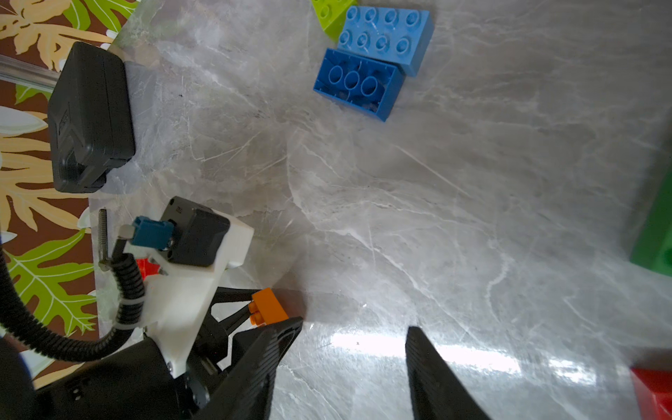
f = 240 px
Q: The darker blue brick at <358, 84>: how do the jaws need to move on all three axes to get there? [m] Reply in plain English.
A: 0.016 m right, 0.087 m up and 0.135 m forward, relative to the hand.
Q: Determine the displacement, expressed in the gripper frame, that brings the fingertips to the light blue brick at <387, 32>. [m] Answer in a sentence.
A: In the gripper's frame, the offset from the fingertips to the light blue brick at <387, 32> is 0.036 m right, 0.117 m up and 0.138 m forward.
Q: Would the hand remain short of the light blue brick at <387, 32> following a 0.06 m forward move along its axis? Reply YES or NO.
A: YES
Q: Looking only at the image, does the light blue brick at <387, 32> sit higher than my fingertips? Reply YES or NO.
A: YES.
